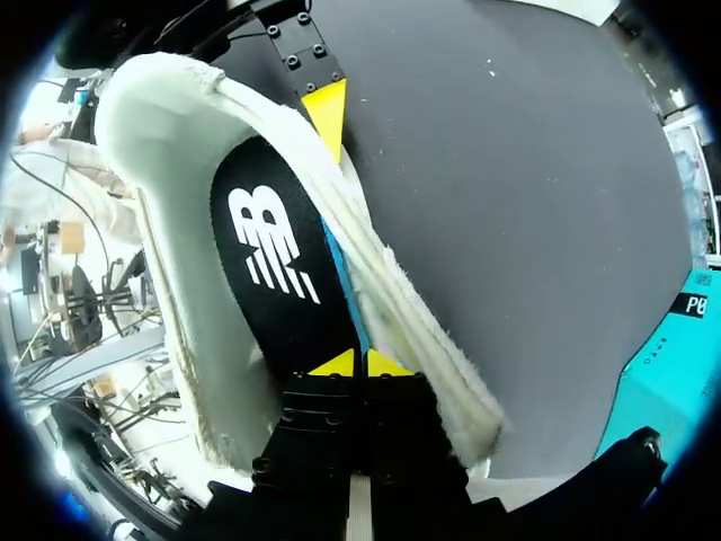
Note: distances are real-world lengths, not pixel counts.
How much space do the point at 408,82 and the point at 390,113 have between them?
0.096ft

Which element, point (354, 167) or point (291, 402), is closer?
point (291, 402)

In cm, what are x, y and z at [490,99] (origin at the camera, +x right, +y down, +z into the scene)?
(8.7, -11.1, 11.4)

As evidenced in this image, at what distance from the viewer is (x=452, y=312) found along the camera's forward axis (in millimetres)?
130

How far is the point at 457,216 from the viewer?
4.92 inches

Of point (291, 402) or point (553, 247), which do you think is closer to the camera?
point (291, 402)

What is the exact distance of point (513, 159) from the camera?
0.12m

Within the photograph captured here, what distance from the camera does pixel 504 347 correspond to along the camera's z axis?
0.414 feet

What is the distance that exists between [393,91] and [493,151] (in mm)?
74

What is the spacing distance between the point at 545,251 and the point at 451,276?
0.07 m

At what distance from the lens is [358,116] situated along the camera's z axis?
0.420 ft

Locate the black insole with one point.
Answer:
(275, 282)

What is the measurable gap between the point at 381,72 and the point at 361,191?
9.0 centimetres

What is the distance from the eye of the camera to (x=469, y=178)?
0.400 feet

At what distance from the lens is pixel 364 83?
0.411ft

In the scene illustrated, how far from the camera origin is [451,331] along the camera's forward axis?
0.428ft

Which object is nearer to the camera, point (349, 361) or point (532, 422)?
point (349, 361)

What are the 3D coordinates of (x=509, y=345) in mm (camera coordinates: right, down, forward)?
(95, 51, 125)
